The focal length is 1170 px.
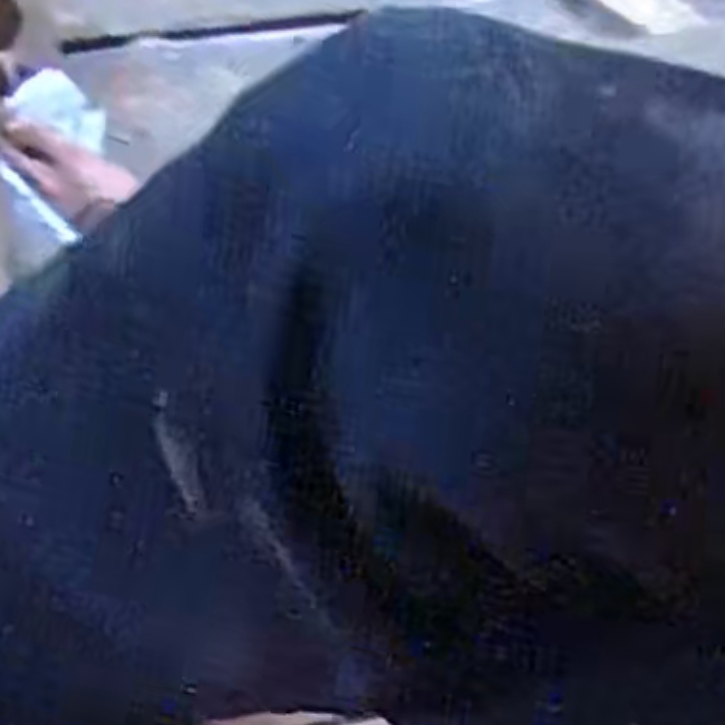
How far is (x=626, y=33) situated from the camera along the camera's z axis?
1.170 m

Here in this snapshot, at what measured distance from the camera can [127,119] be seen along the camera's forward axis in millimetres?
1117

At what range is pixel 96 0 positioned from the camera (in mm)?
1200

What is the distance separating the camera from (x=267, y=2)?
3.936ft

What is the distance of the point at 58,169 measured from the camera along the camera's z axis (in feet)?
2.860

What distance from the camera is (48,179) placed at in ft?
2.858

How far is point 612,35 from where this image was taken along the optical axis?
120.9cm

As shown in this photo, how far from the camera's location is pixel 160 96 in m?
1.138

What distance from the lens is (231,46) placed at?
3.915 feet
